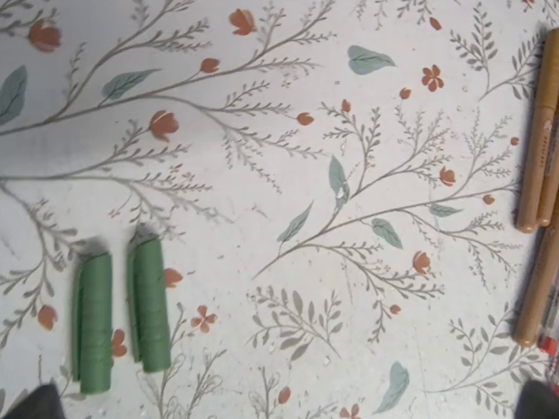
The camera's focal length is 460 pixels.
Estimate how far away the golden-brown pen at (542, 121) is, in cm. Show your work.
Real size ~ 13.6 cm
Edge pixels: (525, 232), (558, 28)
Size in pixels = sqrt((558 - 525)**2 + (232 - 28)**2) = 207 px
Depth = focal length * real size / size in pixels = 460 * 13.6 / 207 = 30.2 cm
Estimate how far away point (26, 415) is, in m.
0.084
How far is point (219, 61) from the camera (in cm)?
25.8
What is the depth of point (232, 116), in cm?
25.4
